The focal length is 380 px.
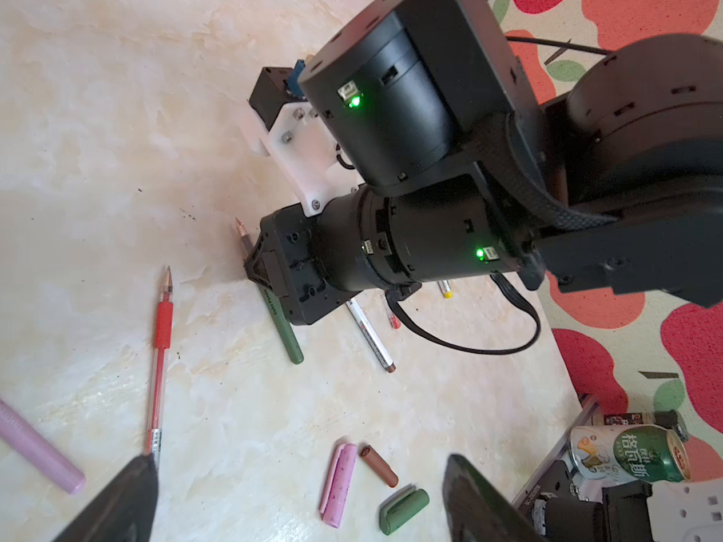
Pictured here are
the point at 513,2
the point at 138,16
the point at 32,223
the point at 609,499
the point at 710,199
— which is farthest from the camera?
the point at 513,2

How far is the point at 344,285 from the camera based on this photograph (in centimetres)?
23.3

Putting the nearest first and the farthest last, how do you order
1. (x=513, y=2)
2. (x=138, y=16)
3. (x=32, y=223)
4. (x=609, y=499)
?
(x=32, y=223), (x=138, y=16), (x=609, y=499), (x=513, y=2)

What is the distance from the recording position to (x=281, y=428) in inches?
11.67

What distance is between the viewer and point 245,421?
10.92 inches

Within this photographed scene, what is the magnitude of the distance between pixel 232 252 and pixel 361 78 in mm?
209

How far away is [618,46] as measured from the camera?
661 mm

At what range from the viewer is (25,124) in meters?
0.218

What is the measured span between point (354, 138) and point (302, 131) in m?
0.099

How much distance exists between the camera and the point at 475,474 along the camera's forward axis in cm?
8.9

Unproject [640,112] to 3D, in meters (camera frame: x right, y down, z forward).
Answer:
(0.091, -0.050, 0.143)

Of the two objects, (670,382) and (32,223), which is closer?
(32,223)

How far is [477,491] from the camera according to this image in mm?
86

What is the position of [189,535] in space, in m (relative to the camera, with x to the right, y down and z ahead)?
(-0.108, 0.153, 0.231)

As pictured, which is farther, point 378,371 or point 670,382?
point 670,382

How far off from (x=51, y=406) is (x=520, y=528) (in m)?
0.237

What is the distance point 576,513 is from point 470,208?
0.444 meters

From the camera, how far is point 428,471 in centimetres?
40.2

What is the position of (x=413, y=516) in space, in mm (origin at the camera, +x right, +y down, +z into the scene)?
(41, 200, 358)

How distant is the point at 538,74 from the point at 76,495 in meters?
0.840

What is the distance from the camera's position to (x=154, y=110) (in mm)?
289

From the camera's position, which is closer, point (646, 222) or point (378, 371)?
point (646, 222)

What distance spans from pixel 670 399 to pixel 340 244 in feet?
2.281
